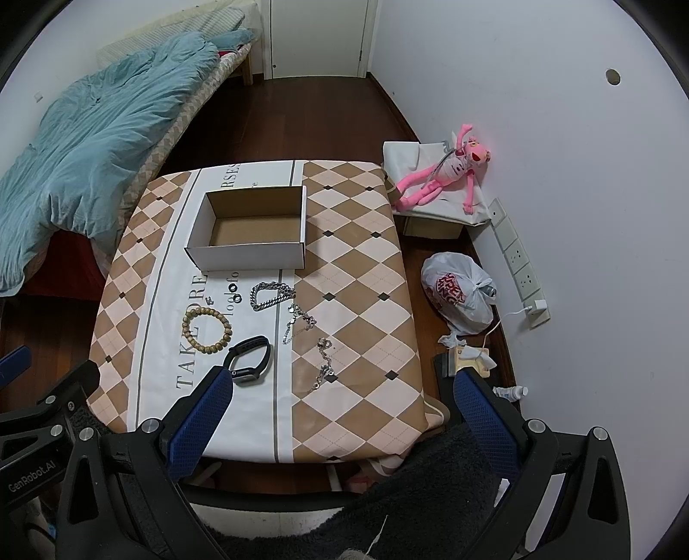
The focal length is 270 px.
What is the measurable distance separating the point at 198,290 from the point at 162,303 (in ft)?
0.238

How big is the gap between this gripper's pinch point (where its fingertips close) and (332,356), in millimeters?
241

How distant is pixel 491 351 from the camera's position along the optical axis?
2.744ft

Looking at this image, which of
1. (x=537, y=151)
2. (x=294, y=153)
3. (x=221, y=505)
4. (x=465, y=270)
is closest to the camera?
(x=221, y=505)

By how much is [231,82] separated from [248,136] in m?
1.154

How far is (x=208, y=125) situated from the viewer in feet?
4.510

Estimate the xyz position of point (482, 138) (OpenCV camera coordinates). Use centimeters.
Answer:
(51.0, -56.5, 75.1)

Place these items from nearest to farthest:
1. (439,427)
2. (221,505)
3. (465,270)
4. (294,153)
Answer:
(221,505) < (439,427) < (465,270) < (294,153)

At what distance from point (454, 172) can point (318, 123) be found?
3.329 feet

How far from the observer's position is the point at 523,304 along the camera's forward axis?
2.273 feet

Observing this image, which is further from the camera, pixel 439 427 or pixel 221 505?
pixel 439 427

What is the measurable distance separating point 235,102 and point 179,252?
6.156ft

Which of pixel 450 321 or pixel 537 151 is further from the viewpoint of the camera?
pixel 450 321

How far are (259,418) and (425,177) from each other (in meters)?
0.949

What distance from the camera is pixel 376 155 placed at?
4.259 feet

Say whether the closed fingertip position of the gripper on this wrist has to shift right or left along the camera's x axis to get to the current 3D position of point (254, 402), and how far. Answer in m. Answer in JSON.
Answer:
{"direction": "left", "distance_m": 0.120}

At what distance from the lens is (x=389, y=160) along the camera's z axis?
0.975m

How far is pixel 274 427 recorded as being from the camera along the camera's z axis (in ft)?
1.026

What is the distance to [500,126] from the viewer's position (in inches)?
25.06

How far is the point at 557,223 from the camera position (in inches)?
20.32

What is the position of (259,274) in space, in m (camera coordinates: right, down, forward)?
(-0.131, -0.029, 0.411)

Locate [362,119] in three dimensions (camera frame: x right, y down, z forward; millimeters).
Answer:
(132, -1138, 1477)

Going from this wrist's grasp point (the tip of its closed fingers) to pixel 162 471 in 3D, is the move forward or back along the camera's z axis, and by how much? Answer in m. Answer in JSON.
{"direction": "back", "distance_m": 0.084}

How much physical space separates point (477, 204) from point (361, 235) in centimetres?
63.3

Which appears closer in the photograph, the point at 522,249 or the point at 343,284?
the point at 343,284

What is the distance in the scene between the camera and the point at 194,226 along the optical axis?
363 millimetres

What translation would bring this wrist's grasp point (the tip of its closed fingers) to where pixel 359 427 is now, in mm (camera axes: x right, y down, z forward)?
(22, 142, 193)
